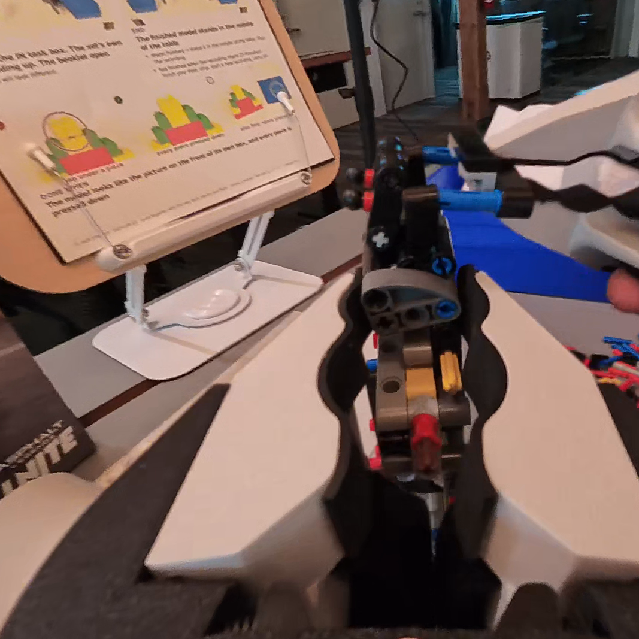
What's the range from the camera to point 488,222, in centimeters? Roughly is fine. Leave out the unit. 46
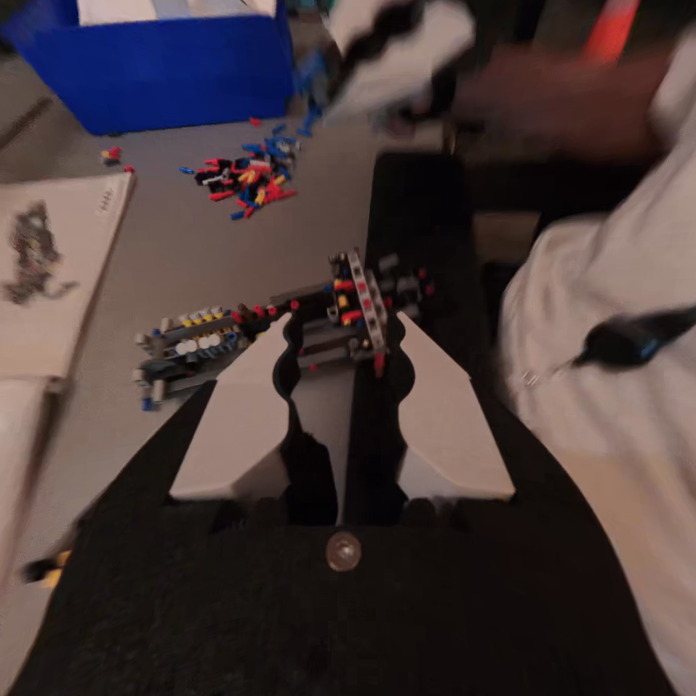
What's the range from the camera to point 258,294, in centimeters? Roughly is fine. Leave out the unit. 27
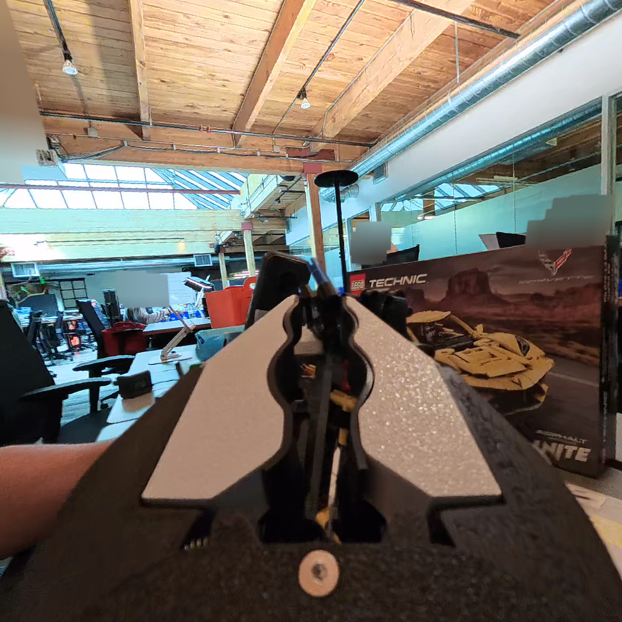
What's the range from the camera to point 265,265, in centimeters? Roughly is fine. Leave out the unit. 30
